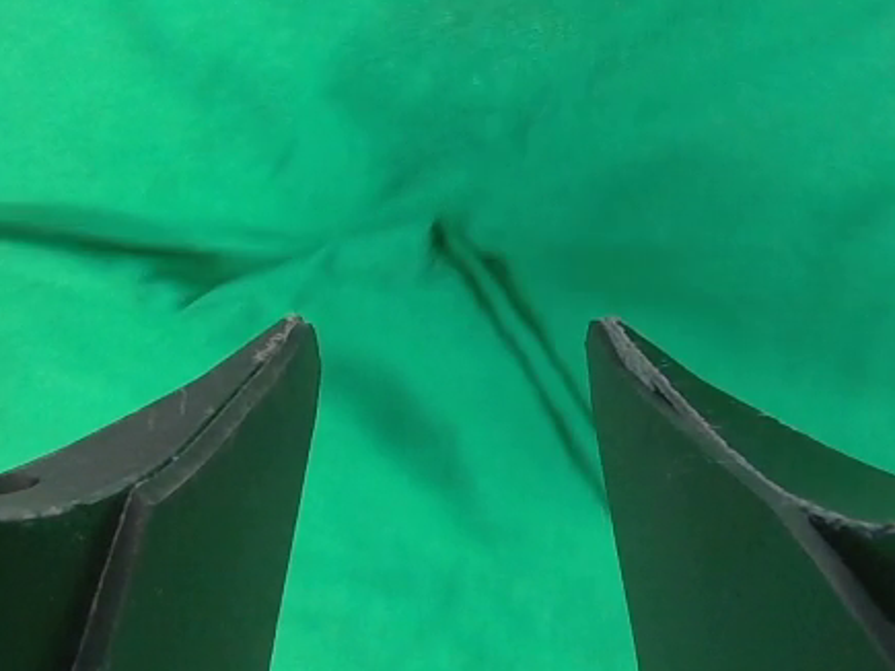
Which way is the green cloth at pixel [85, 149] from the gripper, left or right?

left

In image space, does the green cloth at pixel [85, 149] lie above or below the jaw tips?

above

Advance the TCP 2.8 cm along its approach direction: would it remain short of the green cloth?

yes

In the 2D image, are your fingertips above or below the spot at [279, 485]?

above

